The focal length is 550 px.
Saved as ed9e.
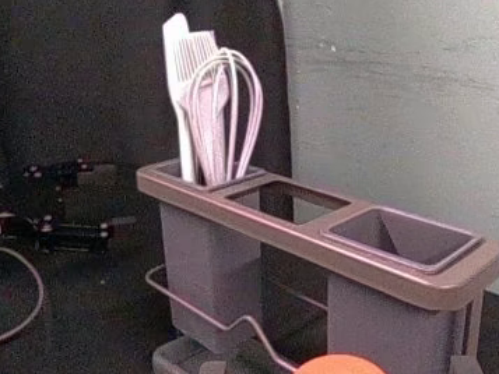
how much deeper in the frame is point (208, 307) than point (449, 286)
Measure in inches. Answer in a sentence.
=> Measured from the camera, point (208, 307) sits behind point (449, 286) by 5.9 in.
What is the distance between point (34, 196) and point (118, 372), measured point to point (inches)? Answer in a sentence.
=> A string stretched from point (34, 196) to point (118, 372) would measure 6.2 in.
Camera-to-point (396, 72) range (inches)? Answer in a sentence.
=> The distance from the camera to point (396, 72) is 33.5 in.
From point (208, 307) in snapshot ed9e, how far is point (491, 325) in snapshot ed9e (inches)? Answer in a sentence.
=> Point (208, 307) in snapshot ed9e and point (491, 325) in snapshot ed9e are 10.2 in apart.
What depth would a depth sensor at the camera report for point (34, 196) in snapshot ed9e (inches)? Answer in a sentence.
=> The image puts point (34, 196) in snapshot ed9e at a depth of 18.3 in.
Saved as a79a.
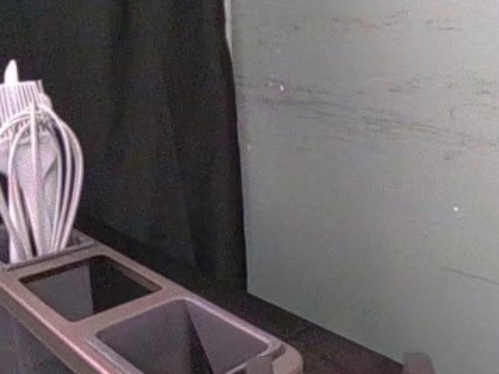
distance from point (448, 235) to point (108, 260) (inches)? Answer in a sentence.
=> Taking depth into account, point (448, 235) and point (108, 260) are 21.5 in apart.
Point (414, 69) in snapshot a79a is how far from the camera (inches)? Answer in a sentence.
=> The camera is separated from point (414, 69) in snapshot a79a by 28.0 in.
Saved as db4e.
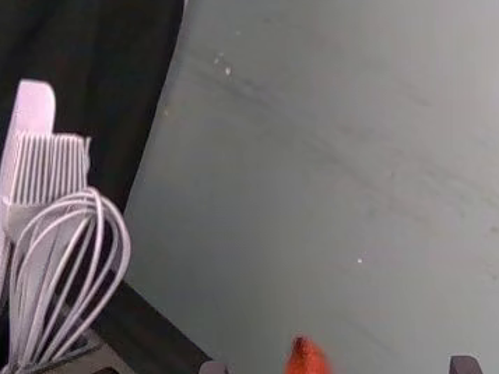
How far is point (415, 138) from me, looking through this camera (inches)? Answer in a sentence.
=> The depth of point (415, 138) is 27.2 in.
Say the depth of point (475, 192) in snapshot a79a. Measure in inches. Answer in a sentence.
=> The z-distance from the camera to point (475, 192) in snapshot a79a is 26.9 in.
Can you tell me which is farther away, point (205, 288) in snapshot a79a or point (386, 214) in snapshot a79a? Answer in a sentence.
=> Measured from the camera, the farther of point (205, 288) in snapshot a79a and point (386, 214) in snapshot a79a is point (386, 214) in snapshot a79a.
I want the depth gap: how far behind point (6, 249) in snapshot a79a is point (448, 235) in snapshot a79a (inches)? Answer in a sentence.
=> With point (6, 249) in snapshot a79a set to zero depth, point (448, 235) in snapshot a79a sits at 15.0 in.
